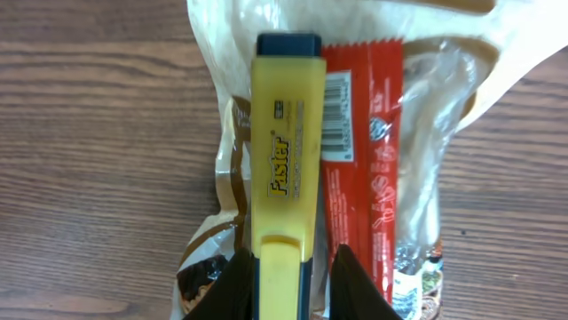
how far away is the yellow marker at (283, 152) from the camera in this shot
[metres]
About 0.091 m

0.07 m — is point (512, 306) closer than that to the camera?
No

